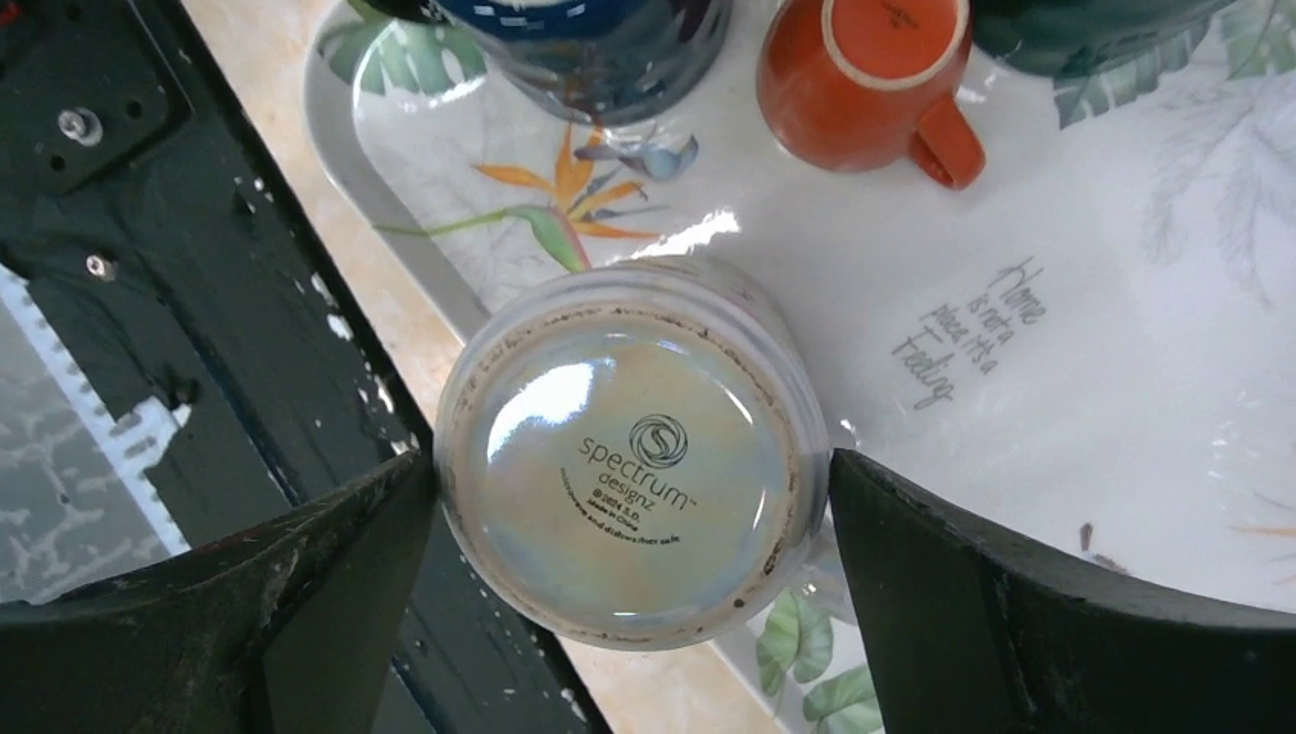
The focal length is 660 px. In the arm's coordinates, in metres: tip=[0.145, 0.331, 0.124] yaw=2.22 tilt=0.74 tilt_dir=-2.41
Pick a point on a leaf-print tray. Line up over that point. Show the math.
Leaf-print tray: at (1041, 320)
Spot straight below the gripper: (630, 462)
Error right in the image: about 0.138 m
Error up in the image: about 0.028 m
Image right, in the arm's axes = (cos(yaw), sin(yaw)) = (cos(2.22), sin(2.22)) = (-0.605, 0.797)
Image up, in the arm's axes = (-sin(yaw), cos(yaw)) = (-0.797, -0.605)
Move = error right * image right + error up * image up = 0.138 * (-0.605, 0.797) + 0.028 * (-0.797, -0.605) = (-0.106, 0.093) m
Target = tip + move = (0.145, 0.331) + (-0.106, 0.093) = (0.039, 0.424) m
Length of the move = sqrt((-0.106)^2 + 0.093^2) = 0.141 m
Lined up before moving (within 0.02 m)? 0.141 >= 0.02, so no
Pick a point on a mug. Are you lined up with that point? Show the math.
Mug: at (861, 57)
Spot straight below the gripper: (630, 462)
Error right in the image: about 0.058 m
Error up in the image: about 0.101 m
Image right, in the arm's axes = (cos(yaw), sin(yaw)) = (cos(2.22), sin(2.22)) = (-0.605, 0.797)
Image up, in the arm's axes = (-sin(yaw), cos(yaw)) = (-0.797, -0.605)
Move = error right * image right + error up * image up = 0.058 * (-0.605, 0.797) + 0.101 * (-0.797, -0.605) = (-0.116, -0.015) m
Target = tip + move = (0.145, 0.331) + (-0.116, -0.015) = (0.029, 0.316) m
Length of the move = sqrt((-0.116)^2 + (-0.015)^2) = 0.117 m
Lined up (within 0.02 m)? 0.117 >= 0.02, so no
